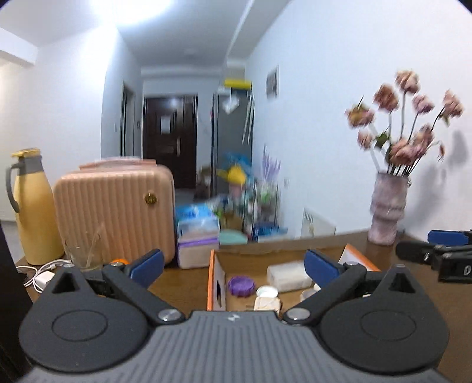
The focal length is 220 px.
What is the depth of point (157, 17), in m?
1.961
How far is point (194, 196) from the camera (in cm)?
422.0
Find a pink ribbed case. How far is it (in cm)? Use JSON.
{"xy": [112, 201], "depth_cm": 42.8}
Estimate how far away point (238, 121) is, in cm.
297.7
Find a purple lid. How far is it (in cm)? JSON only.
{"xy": [241, 286], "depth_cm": 41.7}
